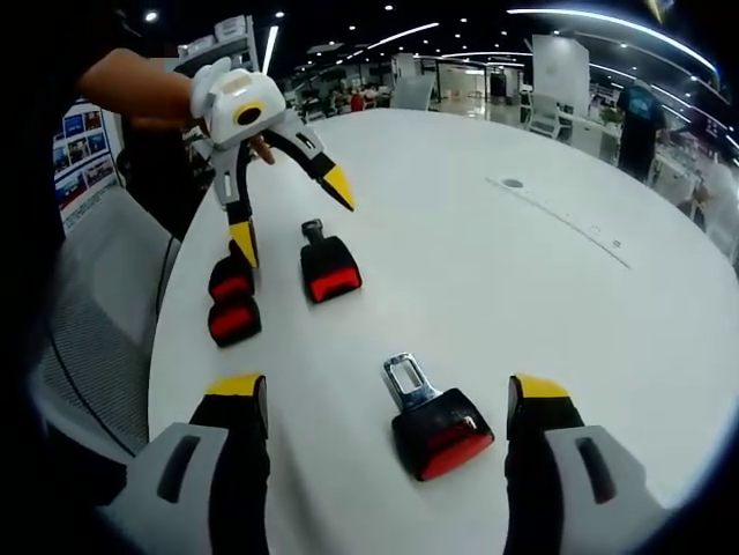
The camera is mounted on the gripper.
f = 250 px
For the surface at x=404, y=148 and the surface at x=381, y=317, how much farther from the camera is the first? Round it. 15 in
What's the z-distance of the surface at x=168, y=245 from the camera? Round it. 14 in
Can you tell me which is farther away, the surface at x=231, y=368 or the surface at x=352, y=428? the surface at x=231, y=368
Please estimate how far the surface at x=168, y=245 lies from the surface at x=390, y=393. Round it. 19 in
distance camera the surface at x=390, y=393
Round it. 6 in
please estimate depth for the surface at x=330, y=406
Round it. 6 in
